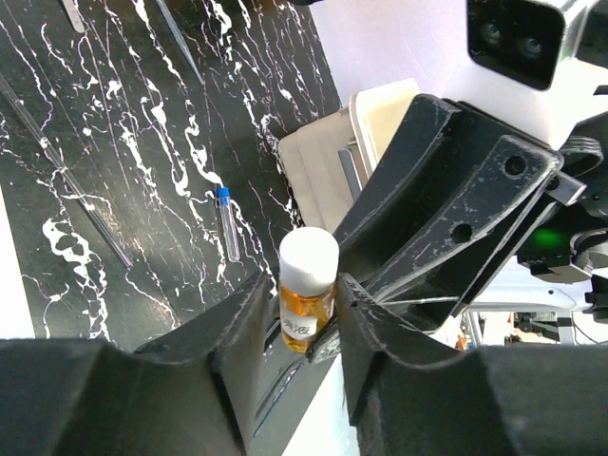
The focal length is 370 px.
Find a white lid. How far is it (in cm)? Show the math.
Location: (309, 251)
Edges: (309, 227), (309, 295)
Apparent size = 295 − 227 = 68 px
Real size ≈ 2.4 cm
Distance = focal length × real size / apparent size = 370 × 2.4 / 68 = 13.1 cm
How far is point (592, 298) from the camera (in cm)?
43.9
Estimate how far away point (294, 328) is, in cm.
14.5
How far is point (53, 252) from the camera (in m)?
0.28
